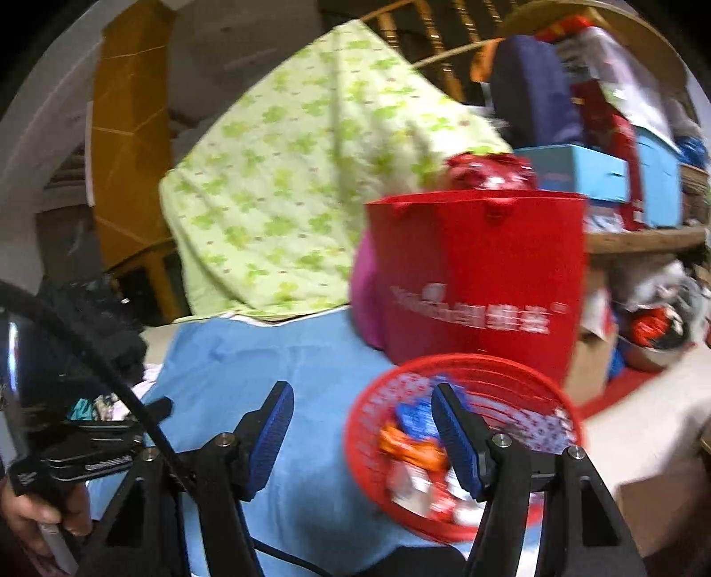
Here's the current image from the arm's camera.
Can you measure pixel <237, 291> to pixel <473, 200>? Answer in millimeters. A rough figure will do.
Roughly 1008 mm
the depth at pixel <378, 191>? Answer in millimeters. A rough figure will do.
Roughly 844 mm
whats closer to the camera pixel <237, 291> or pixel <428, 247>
Pixel <428, 247>
